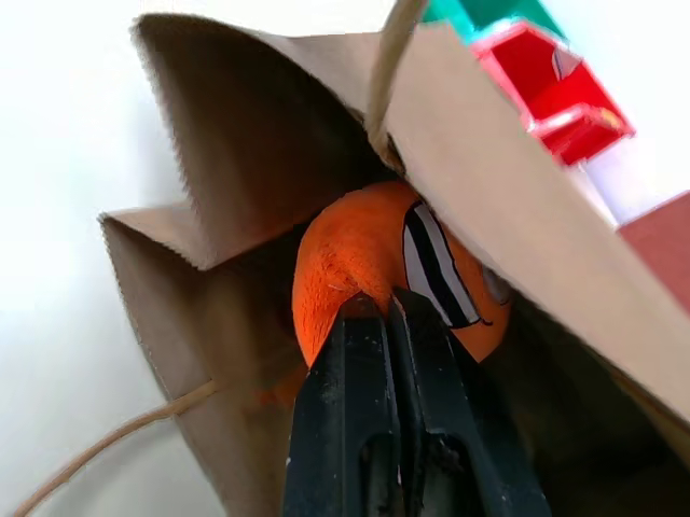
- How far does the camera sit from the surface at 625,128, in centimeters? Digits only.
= 43.4
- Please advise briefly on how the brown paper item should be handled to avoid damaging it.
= Lift gently; avoid tearing the paper
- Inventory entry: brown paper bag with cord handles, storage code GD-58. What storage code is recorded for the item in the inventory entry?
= GD-58
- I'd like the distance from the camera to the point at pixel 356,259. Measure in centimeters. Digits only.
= 10.1
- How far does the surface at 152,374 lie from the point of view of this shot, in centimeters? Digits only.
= 13.8
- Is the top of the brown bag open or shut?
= Open
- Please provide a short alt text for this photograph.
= Black gripper at an orange plush toy in a paper bag
